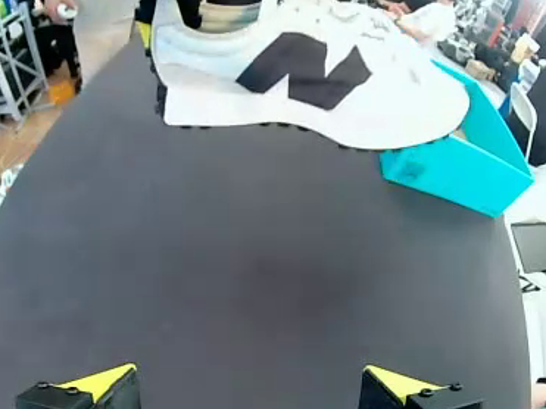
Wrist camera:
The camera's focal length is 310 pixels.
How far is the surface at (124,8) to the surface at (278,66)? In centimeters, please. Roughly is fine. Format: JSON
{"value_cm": 93}
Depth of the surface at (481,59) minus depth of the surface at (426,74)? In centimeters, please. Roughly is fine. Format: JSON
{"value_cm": 342}
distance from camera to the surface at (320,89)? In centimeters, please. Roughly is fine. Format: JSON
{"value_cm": 23}
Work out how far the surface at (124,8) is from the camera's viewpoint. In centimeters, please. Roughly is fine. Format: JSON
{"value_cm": 79}
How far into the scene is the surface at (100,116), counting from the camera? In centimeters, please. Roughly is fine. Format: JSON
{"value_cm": 52}
